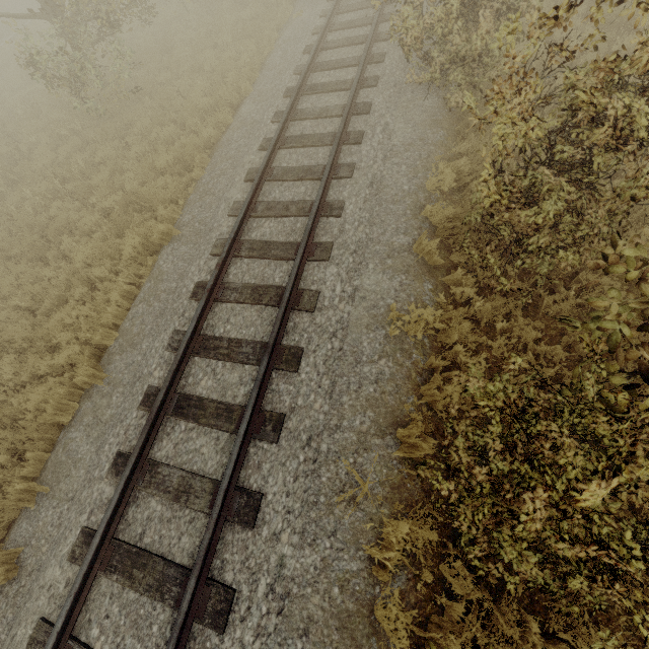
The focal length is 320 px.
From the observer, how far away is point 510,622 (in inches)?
133

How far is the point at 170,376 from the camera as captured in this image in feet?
16.9

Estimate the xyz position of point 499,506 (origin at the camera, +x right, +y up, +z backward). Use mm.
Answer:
(1360, -1415, -2523)

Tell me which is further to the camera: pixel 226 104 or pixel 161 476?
pixel 226 104

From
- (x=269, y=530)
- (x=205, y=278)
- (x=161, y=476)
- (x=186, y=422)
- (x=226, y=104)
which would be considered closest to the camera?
(x=269, y=530)

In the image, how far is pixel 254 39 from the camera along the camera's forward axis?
11.1m

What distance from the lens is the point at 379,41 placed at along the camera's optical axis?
28.6 ft

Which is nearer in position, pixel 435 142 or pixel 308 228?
pixel 308 228

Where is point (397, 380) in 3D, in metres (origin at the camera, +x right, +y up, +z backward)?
(1.06, -0.82, -4.73)

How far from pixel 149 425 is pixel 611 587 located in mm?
5181

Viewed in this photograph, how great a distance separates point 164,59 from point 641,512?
18007mm

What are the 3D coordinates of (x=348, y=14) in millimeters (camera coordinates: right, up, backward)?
(727, 9450, -9898)

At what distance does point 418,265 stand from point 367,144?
3218 millimetres

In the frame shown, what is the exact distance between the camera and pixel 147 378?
5520mm

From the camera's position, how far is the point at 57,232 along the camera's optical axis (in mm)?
8766

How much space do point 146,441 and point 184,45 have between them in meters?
15.4

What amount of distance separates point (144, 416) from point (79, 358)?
2426 mm

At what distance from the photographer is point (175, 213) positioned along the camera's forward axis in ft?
25.9

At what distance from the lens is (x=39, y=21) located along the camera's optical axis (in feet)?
60.8

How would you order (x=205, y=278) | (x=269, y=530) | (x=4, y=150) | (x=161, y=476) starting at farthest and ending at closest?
1. (x=4, y=150)
2. (x=205, y=278)
3. (x=161, y=476)
4. (x=269, y=530)

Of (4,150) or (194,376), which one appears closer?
(194,376)

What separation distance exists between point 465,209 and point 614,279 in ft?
8.35

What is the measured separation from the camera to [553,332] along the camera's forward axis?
4.96 m
